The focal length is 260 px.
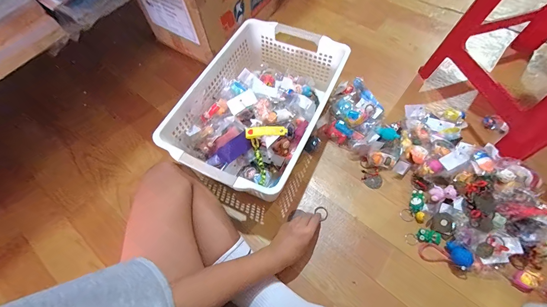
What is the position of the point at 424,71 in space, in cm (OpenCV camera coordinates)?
(42.5, -23.1, 73.4)

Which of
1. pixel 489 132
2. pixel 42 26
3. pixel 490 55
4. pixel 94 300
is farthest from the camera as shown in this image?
pixel 490 55

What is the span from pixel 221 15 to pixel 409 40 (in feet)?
1.912

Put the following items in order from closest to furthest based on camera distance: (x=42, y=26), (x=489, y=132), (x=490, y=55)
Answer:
1. (x=42, y=26)
2. (x=489, y=132)
3. (x=490, y=55)

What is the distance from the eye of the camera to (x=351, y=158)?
0.641 metres

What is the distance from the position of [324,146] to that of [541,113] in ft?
1.369

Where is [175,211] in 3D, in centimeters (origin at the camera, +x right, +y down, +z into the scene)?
(-18.4, 10.8, 48.8)

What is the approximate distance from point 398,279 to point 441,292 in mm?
78

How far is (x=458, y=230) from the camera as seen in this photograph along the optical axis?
509 millimetres

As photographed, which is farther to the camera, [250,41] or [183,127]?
[250,41]

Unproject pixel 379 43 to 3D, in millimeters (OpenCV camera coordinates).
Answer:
(338, -351, 833)

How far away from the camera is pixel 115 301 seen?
257 mm

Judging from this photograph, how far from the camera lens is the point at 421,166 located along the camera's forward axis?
60.0 cm

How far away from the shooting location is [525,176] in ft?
1.812

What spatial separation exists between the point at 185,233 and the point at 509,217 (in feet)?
2.049

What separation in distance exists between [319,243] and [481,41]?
0.808m

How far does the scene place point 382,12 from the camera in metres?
0.898

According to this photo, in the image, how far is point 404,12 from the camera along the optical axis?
2.943 ft

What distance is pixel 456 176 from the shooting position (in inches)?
21.57

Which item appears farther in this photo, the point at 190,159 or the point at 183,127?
the point at 183,127

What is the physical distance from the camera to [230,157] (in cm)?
57.2

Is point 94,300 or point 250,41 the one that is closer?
point 94,300

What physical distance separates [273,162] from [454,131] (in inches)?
16.78
